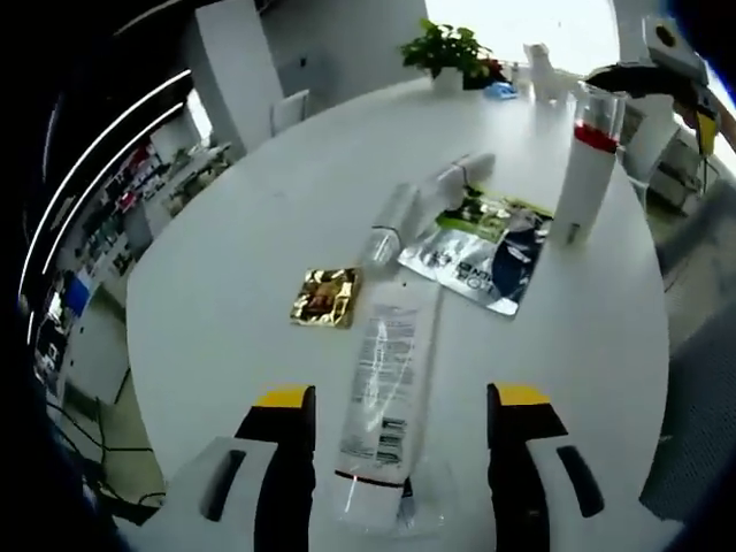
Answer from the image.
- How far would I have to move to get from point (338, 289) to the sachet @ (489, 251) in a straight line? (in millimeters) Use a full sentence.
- The real-world distance between point (338, 289) and the sachet @ (489, 251) is approximately 146 millimeters.
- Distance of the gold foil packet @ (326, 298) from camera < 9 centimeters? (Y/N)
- N
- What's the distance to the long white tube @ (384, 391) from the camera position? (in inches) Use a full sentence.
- The long white tube @ (384, 391) lies at roughly 5.4 inches from the camera.
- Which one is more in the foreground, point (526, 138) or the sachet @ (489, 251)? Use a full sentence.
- In this photo, of point (526, 138) and the sachet @ (489, 251), the one closer to the camera is the sachet @ (489, 251).
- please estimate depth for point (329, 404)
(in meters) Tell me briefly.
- The z-distance from the camera to point (329, 404) is 0.161 meters.
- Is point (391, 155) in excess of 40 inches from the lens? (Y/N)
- N
